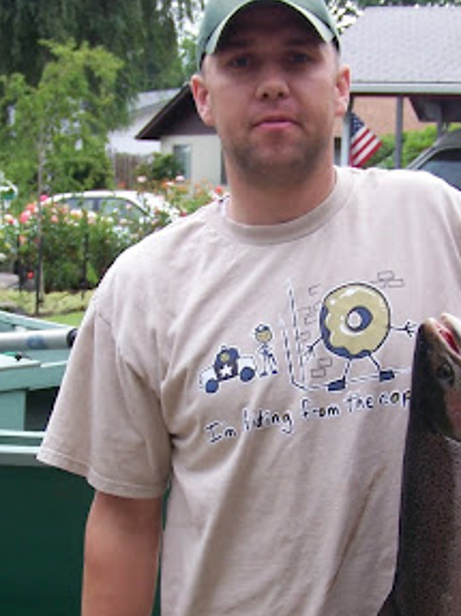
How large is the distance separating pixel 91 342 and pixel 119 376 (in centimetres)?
8

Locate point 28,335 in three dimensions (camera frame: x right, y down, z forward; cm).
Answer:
(-75, 11, 515)

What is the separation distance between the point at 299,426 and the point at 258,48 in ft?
1.84

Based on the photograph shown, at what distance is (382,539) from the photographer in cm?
193

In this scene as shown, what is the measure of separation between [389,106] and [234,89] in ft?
140

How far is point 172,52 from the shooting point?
1419 inches

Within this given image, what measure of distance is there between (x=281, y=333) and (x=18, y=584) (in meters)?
2.23

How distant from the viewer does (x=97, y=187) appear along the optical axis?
2331 cm

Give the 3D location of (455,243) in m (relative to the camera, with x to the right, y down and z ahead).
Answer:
(0.33, -0.09, 2.01)

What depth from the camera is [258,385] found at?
1.95 metres

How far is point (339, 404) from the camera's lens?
6.30 ft

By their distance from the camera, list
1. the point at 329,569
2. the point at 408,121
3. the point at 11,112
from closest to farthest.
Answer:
1. the point at 329,569
2. the point at 11,112
3. the point at 408,121

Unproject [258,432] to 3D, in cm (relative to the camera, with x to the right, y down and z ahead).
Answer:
(4, 18, 195)

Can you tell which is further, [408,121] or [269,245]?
[408,121]

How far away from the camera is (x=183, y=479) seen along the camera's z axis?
205 cm

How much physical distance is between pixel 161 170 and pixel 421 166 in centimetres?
1894

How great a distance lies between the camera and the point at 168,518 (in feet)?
6.94

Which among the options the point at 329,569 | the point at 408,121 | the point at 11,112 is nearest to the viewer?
the point at 329,569

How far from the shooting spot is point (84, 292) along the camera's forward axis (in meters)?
16.5

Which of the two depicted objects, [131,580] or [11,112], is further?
[11,112]

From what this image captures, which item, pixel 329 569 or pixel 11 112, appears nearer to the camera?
pixel 329 569

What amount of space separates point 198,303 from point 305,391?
0.70 feet

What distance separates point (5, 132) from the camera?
1936cm
